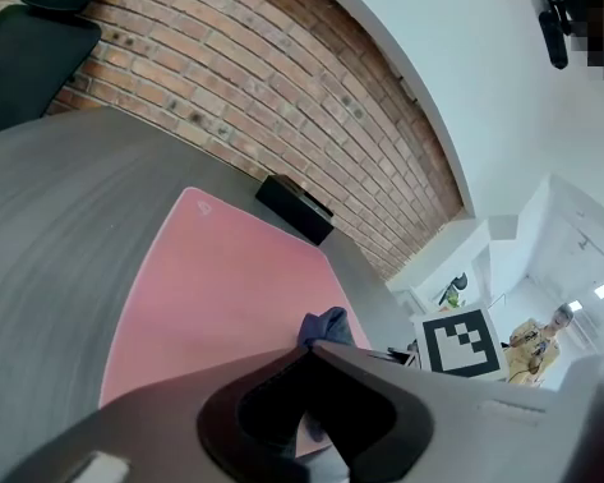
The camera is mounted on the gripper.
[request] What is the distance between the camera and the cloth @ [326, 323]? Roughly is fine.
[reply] 22 centimetres
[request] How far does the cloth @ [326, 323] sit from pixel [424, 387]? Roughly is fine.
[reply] 17 centimetres
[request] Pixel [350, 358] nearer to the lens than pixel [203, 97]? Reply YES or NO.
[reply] YES
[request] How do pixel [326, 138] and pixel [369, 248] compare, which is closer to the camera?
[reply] pixel [326, 138]
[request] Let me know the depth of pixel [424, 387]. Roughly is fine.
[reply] 5 centimetres
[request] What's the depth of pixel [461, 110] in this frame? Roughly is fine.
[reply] 58 centimetres
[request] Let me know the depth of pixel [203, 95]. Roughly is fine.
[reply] 51 centimetres
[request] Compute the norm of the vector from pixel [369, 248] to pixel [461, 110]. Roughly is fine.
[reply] 86 centimetres
